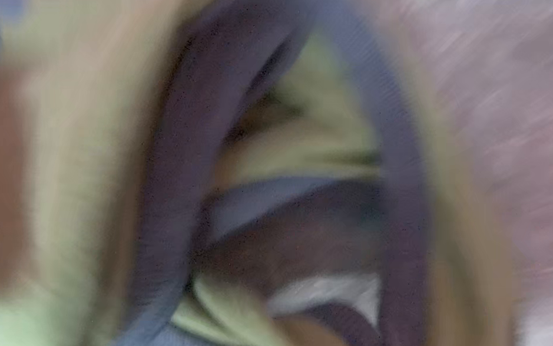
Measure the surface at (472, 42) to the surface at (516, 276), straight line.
about 0.086 meters

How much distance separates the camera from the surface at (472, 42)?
about 0.145 meters

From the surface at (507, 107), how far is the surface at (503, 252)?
about 0.052 meters

